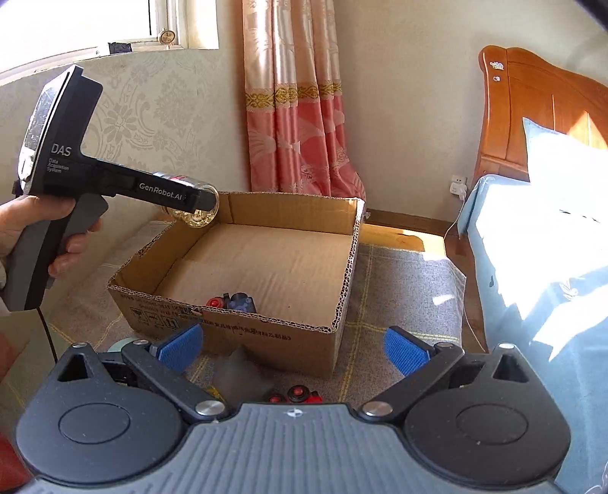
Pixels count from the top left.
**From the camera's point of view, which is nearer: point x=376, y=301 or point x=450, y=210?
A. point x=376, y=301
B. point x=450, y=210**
A

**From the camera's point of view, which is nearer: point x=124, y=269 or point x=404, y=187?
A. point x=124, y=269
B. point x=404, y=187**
A

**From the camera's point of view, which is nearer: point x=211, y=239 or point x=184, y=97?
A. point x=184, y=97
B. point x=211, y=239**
B

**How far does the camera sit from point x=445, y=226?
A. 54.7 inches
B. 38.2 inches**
A

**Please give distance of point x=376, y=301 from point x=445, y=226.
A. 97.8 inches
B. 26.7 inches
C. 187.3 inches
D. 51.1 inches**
D

